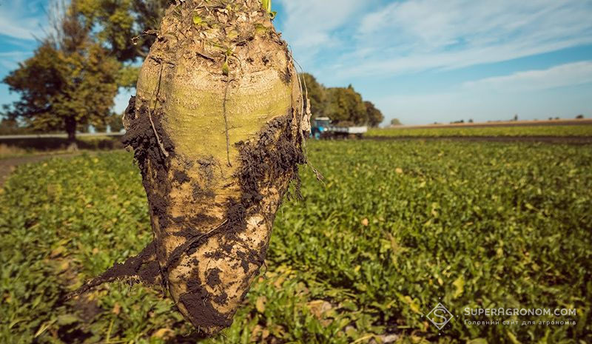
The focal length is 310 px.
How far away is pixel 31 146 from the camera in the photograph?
25.2 meters

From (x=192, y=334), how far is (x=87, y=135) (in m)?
62.8

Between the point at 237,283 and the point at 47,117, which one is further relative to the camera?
the point at 47,117

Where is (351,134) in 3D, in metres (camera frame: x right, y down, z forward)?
(5.70, -3.85, 31.67)

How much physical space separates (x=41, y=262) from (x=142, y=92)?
3.88m

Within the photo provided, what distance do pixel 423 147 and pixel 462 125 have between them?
60701 millimetres

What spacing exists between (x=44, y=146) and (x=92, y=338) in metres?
30.4

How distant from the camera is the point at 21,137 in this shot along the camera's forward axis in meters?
38.2

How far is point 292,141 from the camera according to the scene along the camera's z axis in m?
1.31

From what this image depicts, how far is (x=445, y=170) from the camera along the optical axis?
10.0 metres

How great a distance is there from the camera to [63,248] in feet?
14.5

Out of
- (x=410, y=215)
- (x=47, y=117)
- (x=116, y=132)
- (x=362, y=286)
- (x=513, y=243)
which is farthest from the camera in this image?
(x=116, y=132)

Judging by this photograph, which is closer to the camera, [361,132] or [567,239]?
[567,239]

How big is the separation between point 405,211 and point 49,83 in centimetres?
2705

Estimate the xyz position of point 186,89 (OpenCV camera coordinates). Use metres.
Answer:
(-0.39, -0.29, 1.11)

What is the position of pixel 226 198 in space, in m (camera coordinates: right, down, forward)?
(-0.28, 0.11, 1.24)

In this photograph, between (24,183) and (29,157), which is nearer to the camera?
(24,183)

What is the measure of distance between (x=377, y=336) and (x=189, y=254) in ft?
7.47

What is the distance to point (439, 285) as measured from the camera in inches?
132

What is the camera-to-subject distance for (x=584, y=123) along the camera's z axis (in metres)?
51.8

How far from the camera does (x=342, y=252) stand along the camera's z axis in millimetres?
3961

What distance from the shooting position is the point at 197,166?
1.18m

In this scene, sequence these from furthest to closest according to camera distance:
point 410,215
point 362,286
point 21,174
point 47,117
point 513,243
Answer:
point 47,117
point 21,174
point 410,215
point 513,243
point 362,286
